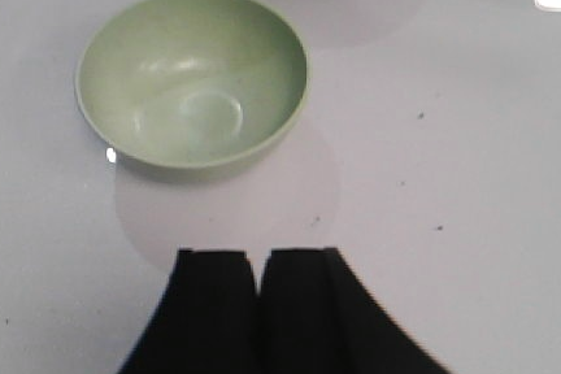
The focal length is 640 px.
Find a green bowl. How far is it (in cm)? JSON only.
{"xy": [191, 82], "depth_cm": 43.6}
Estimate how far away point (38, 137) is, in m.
0.409
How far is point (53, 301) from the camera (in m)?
0.347
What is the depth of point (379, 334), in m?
0.086
